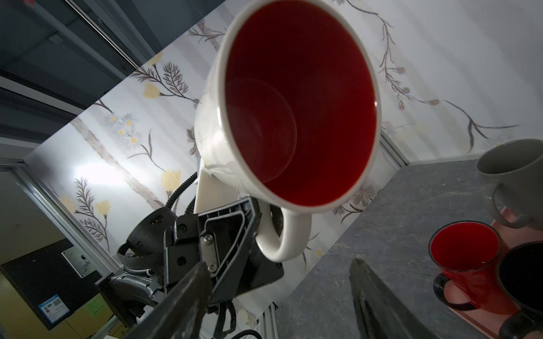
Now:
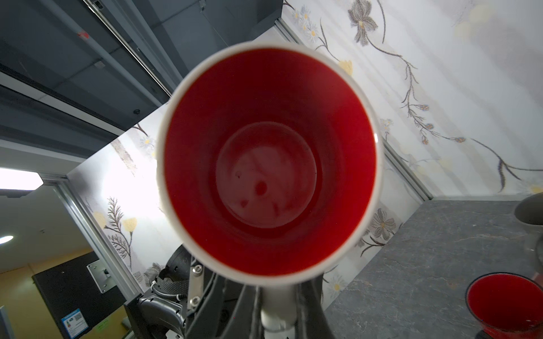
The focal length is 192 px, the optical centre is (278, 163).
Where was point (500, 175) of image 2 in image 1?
[469, 135]
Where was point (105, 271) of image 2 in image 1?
[82, 256]
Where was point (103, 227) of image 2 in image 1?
[74, 212]
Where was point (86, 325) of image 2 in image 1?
[67, 310]
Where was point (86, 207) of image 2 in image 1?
[51, 193]
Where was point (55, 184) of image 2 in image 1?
[10, 170]
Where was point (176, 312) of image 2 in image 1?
[146, 286]
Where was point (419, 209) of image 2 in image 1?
[395, 174]
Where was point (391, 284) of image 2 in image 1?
[367, 245]
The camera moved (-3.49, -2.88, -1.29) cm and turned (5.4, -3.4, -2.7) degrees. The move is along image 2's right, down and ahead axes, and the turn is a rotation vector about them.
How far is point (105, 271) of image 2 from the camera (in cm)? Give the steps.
Same point in image 1: (82, 256)
Lens distortion: small, but non-square pixels can throw off triangulation
Estimated depth ≈ 72.0 cm
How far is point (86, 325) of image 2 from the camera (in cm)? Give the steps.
Same point in image 1: (67, 310)
Lens distortion: small, but non-square pixels can throw off triangulation
Estimated depth ≈ 61.4 cm
